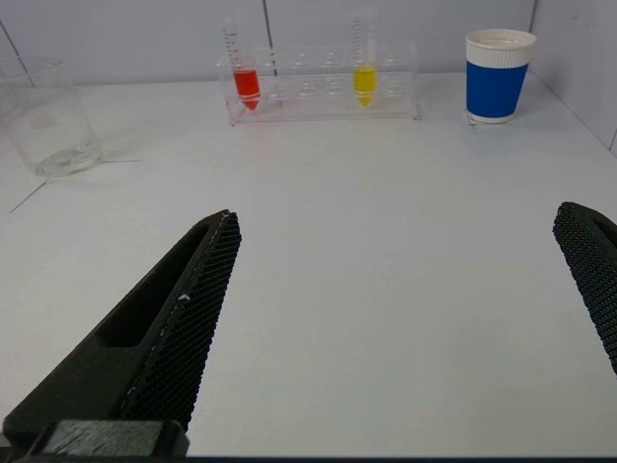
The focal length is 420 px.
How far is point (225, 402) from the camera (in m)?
0.233
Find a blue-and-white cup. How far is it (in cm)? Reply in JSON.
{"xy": [500, 47], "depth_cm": 44.4}
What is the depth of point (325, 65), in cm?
66.1
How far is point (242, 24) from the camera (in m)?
0.626
